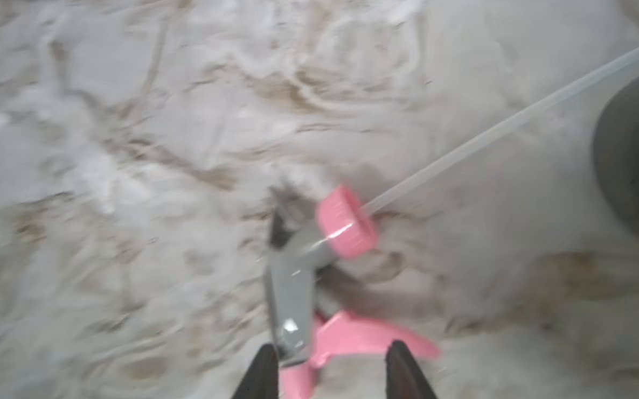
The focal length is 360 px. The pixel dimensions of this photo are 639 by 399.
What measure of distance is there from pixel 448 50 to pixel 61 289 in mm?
255

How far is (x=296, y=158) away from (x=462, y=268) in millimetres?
99

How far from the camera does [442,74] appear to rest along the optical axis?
0.188 m

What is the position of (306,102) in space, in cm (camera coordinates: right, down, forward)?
(-0.7, -5.3, 20.5)

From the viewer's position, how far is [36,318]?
0.734ft

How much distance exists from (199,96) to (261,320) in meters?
0.128

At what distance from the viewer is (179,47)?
231mm

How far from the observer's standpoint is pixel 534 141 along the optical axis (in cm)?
17.3

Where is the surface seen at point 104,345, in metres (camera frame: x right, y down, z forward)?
(-0.116, 0.072, 0.211)

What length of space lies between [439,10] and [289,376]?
0.634ft

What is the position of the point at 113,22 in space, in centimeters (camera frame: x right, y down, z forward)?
(-14.4, -11.6, 24.7)

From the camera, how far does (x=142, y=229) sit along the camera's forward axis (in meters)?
0.217

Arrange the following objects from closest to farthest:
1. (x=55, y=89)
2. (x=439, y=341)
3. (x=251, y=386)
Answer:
(x=251, y=386)
(x=439, y=341)
(x=55, y=89)

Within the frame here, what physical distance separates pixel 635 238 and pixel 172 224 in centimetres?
23.0

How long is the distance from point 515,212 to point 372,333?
8.5 centimetres

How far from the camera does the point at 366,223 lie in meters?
0.169

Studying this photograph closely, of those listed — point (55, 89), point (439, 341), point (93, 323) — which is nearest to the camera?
point (439, 341)

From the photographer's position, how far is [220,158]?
0.695ft

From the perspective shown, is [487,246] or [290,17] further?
[290,17]

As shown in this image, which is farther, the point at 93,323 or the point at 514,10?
the point at 93,323

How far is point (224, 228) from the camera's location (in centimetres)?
20.5

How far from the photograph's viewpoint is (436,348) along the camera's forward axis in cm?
16.9

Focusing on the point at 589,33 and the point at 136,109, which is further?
the point at 136,109
